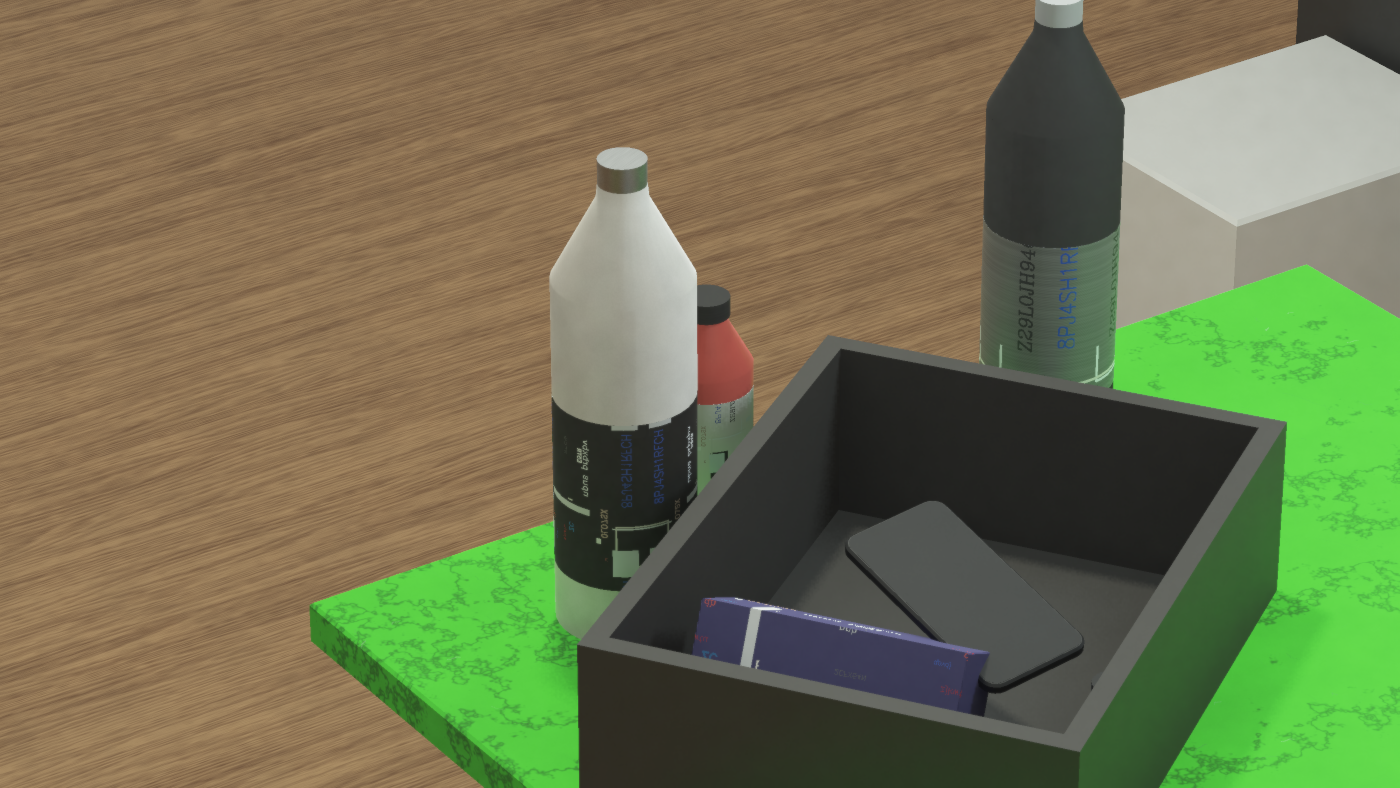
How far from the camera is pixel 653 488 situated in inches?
122.92

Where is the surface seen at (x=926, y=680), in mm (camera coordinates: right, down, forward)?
(130, 164, 2972)

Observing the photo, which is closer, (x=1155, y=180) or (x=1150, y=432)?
(x=1150, y=432)

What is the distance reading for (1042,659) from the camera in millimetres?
3004

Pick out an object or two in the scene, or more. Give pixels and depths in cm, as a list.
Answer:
- bottle (619,390): 308.6 cm

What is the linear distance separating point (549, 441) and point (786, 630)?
1.667m

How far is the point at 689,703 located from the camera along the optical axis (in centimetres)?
293.5

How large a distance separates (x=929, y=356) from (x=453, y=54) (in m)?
2.184

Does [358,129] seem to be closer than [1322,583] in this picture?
No

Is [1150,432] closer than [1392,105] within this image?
Yes

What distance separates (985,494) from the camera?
10.708 ft

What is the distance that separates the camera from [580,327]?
121.02 inches

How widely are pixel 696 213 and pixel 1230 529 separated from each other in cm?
200.7

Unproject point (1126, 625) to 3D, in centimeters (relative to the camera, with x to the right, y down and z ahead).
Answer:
(26.2, 14.2, 318.8)

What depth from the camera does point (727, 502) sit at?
3.105 m

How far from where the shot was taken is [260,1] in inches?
215.92

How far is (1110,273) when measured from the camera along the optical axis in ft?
10.925

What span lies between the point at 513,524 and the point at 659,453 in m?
1.423
